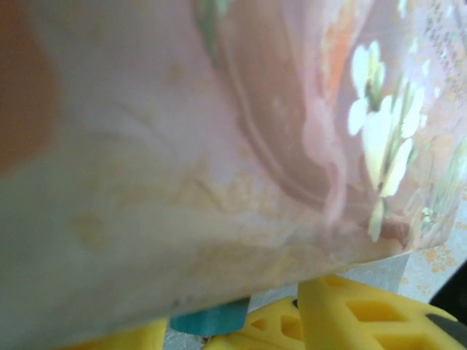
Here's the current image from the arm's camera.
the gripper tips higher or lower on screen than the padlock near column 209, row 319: Higher.
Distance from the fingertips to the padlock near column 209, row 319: 29 mm.
